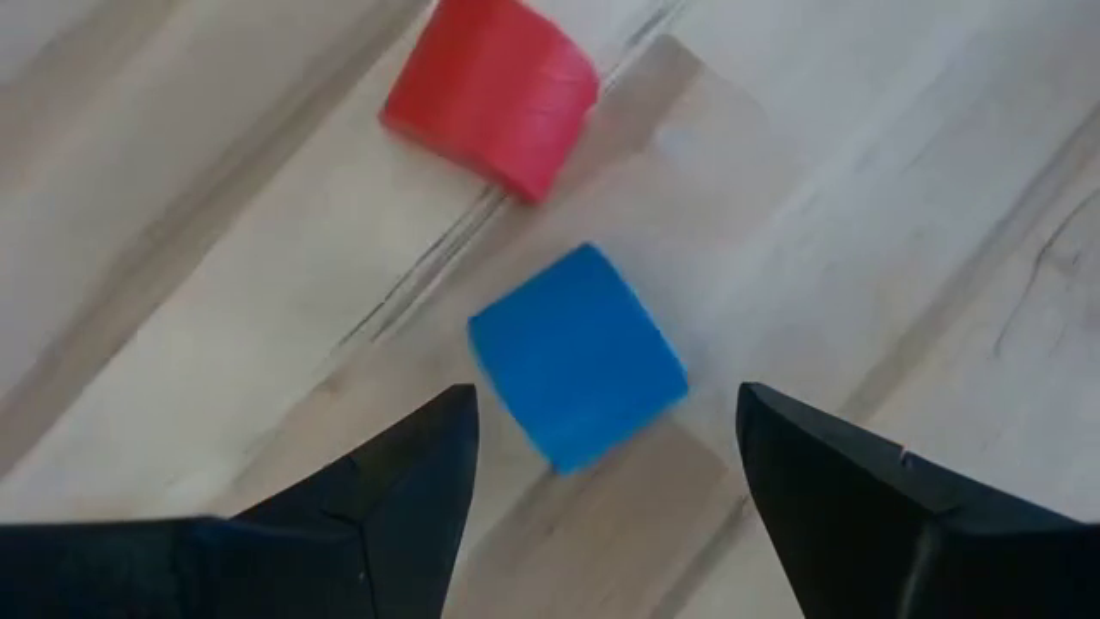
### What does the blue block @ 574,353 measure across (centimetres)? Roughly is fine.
3 cm.

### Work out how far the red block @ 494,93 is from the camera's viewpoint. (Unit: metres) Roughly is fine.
0.11 m.

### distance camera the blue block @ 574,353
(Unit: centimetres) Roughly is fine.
11 cm.

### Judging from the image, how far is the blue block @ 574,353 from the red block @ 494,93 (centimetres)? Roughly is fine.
5 cm.

